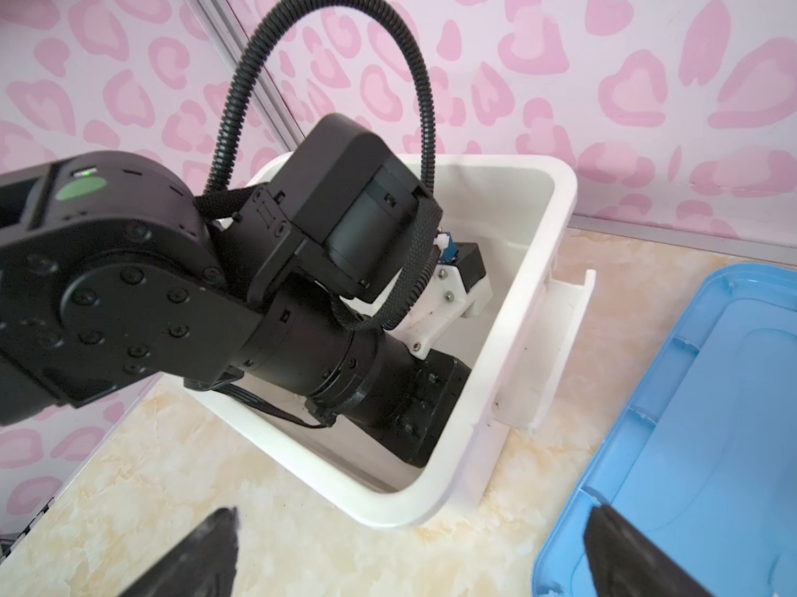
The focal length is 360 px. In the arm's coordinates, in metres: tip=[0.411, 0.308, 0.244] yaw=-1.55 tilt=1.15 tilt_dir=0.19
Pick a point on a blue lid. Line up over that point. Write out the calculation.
Blue lid: pixel (760, 459)
Spot straight below the gripper: (515, 582)
Error right in the image: about 0.181 m
Error up in the image: about 0.061 m
Image right, in the arm's axes = (cos(yaw), sin(yaw)) = (cos(-1.55), sin(-1.55)) = (0.021, -1.000)
Image up, in the arm's axes = (-sin(yaw), cos(yaw)) = (1.000, 0.021)
Move = error right * image right + error up * image up = 0.181 * (0.021, -1.000) + 0.061 * (1.000, 0.021) = (0.065, -0.180) m
Target = tip + move = (0.411, 0.308) + (0.065, -0.180) = (0.476, 0.128) m
Distance to move = sqrt(0.065^2 + (-0.180)^2) = 0.191 m
Already lined up (within 0.02 m)? 0.191 >= 0.02, so no
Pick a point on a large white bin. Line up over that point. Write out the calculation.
Large white bin: pixel (507, 199)
Spot straight below the gripper: (515, 582)
Error right in the image: about 0.052 m (as if seen from straight overhead; perspective puts the point's pixel left of the landing spot)
Error up in the image: about 0.216 m
Image right, in the arm's axes = (cos(yaw), sin(yaw)) = (cos(-1.55), sin(-1.55)) = (0.021, -1.000)
Image up, in the arm's axes = (-sin(yaw), cos(yaw)) = (1.000, 0.021)
Move = error right * image right + error up * image up = 0.052 * (0.021, -1.000) + 0.216 * (1.000, 0.021) = (0.217, -0.047) m
Target = tip + move = (0.411, 0.308) + (0.217, -0.047) = (0.628, 0.261) m
Distance to move = sqrt(0.217^2 + (-0.047)^2) = 0.222 m
Already lined up (within 0.02 m)? 0.222 >= 0.02, so no
